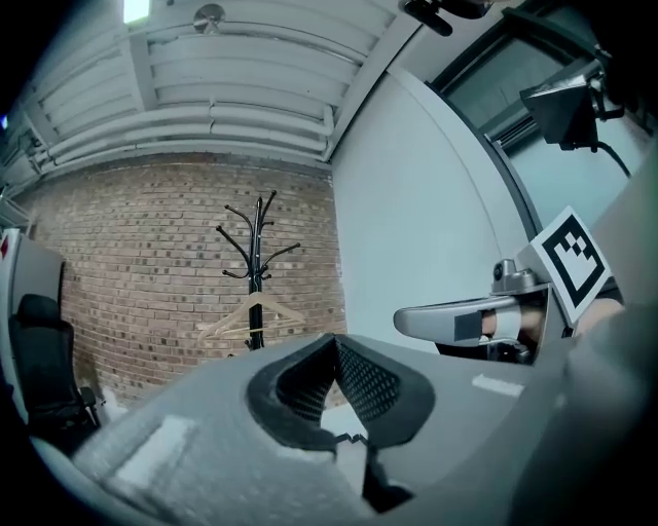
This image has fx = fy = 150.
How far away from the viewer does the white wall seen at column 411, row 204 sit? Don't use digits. sixty-four centimetres
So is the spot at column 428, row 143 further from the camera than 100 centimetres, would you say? no
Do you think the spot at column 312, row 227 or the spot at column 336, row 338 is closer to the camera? the spot at column 336, row 338
